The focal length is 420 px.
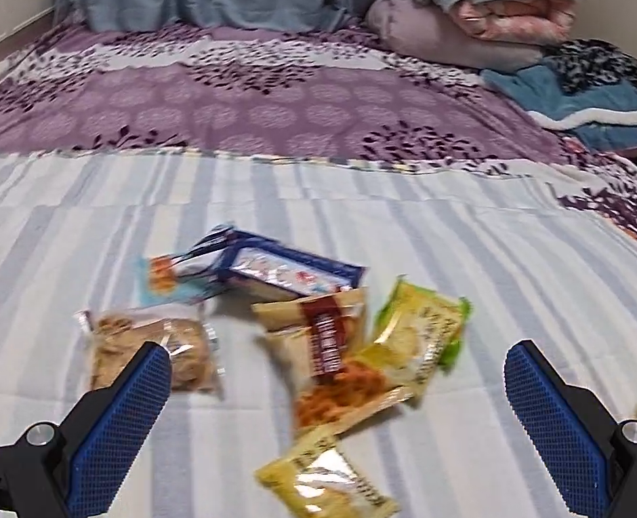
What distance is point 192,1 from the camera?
117.4 cm

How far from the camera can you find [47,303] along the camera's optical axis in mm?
313

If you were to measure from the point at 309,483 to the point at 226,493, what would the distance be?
2.03 inches

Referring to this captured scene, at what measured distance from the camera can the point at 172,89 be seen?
2.734ft

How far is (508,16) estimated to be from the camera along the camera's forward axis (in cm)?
106.4

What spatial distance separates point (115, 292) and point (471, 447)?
0.313 m

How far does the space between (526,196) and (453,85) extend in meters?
0.588

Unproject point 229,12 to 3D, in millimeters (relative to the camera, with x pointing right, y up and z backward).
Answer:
(-312, 830, -1218)

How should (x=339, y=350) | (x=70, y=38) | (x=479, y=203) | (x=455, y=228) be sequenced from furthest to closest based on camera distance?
(x=70, y=38) > (x=479, y=203) > (x=455, y=228) > (x=339, y=350)

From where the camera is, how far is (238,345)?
0.311 m

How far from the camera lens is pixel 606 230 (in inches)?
21.16

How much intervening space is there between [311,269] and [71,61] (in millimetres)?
1065

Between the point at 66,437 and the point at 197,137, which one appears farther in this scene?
the point at 197,137

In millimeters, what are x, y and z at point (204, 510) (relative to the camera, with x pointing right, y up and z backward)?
(-69, -153, -212)

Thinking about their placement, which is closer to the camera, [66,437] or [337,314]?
[66,437]

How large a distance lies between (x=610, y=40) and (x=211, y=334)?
157.3cm

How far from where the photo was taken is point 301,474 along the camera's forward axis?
0.750 feet

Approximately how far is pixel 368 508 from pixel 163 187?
0.491 metres

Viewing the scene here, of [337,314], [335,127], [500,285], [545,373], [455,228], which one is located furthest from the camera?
[335,127]

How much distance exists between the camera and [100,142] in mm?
650

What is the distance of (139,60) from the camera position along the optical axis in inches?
37.20

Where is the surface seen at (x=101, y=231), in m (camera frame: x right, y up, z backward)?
(-0.234, 0.026, -0.406)

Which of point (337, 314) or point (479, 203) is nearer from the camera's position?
point (337, 314)
